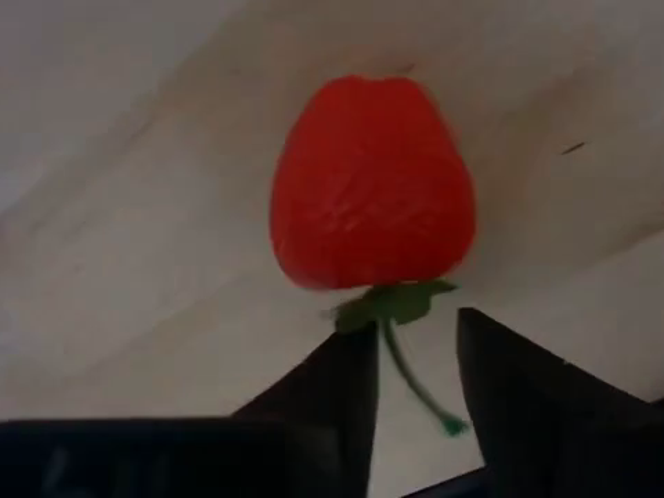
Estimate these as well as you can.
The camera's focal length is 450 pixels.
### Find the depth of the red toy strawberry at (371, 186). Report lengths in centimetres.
7.5cm

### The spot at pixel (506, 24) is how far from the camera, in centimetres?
8.5cm

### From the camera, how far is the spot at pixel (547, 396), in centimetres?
6.1cm

